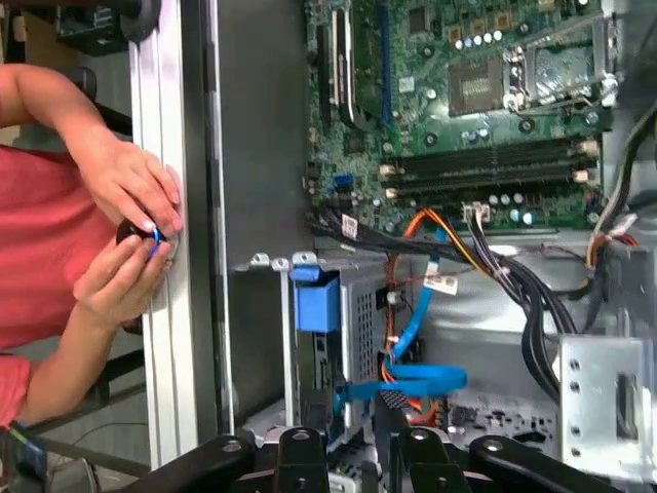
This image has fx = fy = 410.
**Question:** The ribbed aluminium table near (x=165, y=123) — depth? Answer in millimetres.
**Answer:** Its depth is about 536mm.

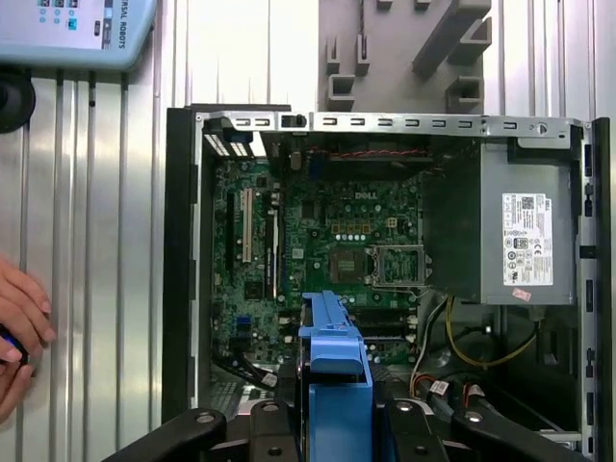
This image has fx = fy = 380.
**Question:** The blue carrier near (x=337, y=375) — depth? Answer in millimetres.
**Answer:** Its depth is about 131mm.

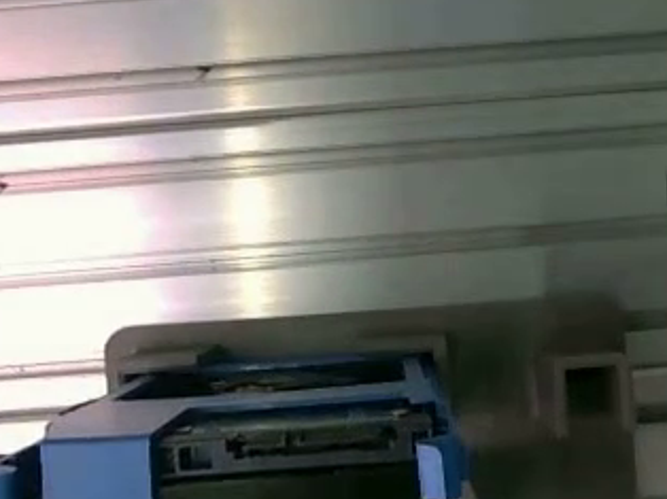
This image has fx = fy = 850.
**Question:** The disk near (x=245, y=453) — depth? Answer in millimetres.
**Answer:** Its depth is about 208mm.

